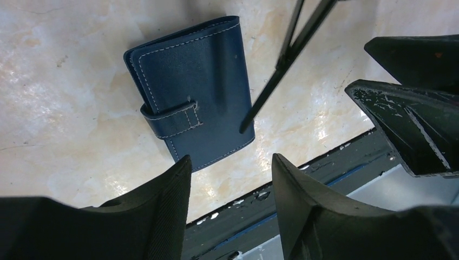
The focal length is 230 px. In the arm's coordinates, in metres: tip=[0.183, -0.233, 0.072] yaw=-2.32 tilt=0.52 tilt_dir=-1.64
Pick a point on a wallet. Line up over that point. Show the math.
Wallet: pixel (187, 67)
Going straight down, the gripper lands at: (212, 131)
Gap right in the picture ≈ -0.016 m
Gap up in the picture ≈ 0.051 m
Picture right, in the arm's axes = (cos(yaw), sin(yaw)) = (cos(-2.32), sin(-2.32)) = (-0.681, -0.732)
Picture up, in the arm's axes = (-sin(yaw), cos(yaw)) = (0.732, -0.681)
Move = gap right × picture right + gap up × picture up = -0.016 × (-0.681, -0.732) + 0.051 × (0.732, -0.681) = (0.048, -0.023) m
New position = tip + move = (0.183, -0.233) + (0.048, -0.023) = (0.231, -0.256) m
Length of the move = √(0.048² + (-0.023)²) = 0.053 m
Already lined up (within 0.02 m)? 0.053 ≥ 0.02, so no
